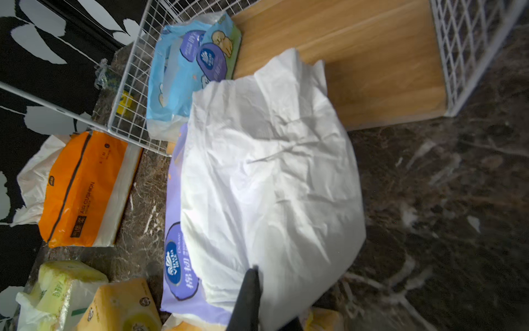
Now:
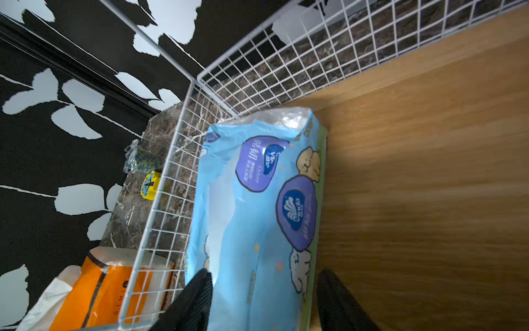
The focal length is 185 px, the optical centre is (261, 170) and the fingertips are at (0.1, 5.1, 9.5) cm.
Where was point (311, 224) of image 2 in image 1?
[221, 76]
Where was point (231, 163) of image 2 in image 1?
[177, 44]
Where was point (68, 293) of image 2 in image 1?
[63, 147]
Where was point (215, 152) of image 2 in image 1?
[167, 39]
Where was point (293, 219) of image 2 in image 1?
[206, 62]
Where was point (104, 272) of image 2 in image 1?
[90, 134]
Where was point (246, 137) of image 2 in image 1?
[188, 30]
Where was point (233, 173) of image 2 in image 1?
[178, 49]
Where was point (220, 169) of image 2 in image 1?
[171, 47]
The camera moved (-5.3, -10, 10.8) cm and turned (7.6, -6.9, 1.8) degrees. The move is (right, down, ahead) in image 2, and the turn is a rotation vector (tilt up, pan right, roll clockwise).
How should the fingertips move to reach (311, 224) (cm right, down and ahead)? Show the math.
In image 1: (221, 76)
Lens distortion: small, but non-square pixels can throw off triangulation
Depth by eye ≈ 11.2 cm
Right of the camera ≈ 3.0 cm
Down from the camera ≈ 3.1 cm
From the fingertips = (right, down, depth) - fingertips = (3.0, 3.1, 11.2) - (0.1, 5.1, 9.5) = (2.9, -2.0, 1.7) cm
If I closed now, would that point be between the fingertips? no
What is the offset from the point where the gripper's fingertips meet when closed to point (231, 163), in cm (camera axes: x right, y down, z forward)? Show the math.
In image 1: (177, 44)
Lens distortion: small, but non-square pixels can throw off triangulation
Depth by eye ≈ 13.9 cm
Right of the camera = (x - centre x) × depth / focal length = (231 - 261) × 13.9 / 185 = -2.3 cm
Down from the camera = (y - centre y) × depth / focal length = (163 - 170) × 13.9 / 185 = -0.5 cm
From the fingertips = (right, down, depth) - fingertips = (-2.3, -0.5, 13.9) - (0.1, 5.1, 9.5) = (-2.4, -5.6, 4.4) cm
If I closed now, would that point be between the fingertips? no
